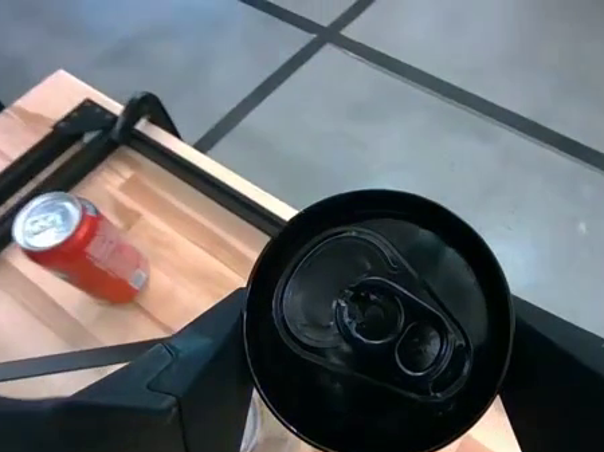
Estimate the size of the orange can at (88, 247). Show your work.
Actual span ≈ 12.7 cm
Endpoints: (22, 207), (145, 282)
Apparent span = √((145 − 22)² + (282 − 207)²) = 144 px
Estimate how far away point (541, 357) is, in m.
0.079
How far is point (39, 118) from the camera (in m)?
0.572
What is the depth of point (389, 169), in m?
1.483
